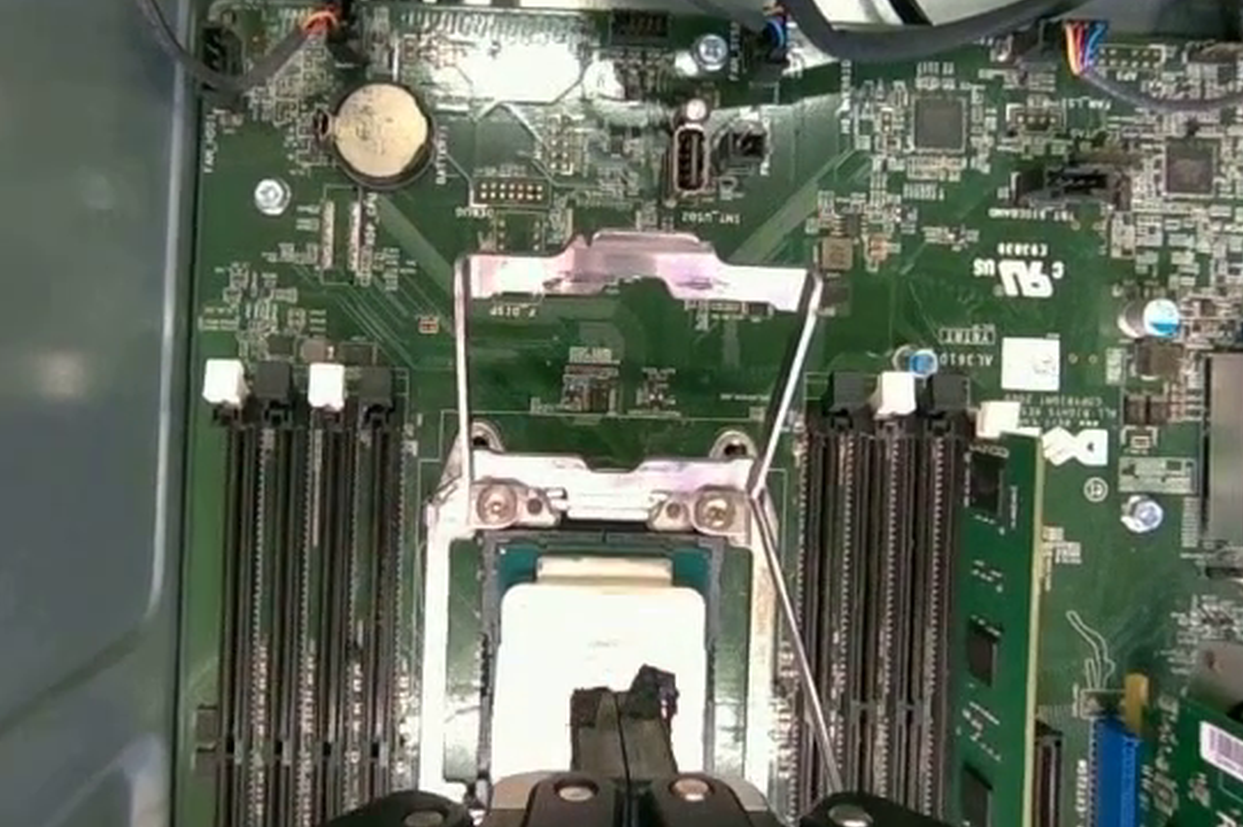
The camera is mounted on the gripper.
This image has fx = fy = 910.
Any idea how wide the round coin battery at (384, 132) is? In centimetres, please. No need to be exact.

Something like 2 cm.

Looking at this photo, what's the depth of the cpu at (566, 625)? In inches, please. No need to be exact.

Somewhere near 8 in.

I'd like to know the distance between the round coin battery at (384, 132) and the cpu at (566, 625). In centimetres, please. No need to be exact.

~11 cm

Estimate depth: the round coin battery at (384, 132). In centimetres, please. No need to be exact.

It's about 19 cm away.

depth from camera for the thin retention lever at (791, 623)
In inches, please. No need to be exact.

The thin retention lever at (791, 623) sits about 8 in away.

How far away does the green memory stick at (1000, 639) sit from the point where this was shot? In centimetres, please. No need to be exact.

About 18 cm.

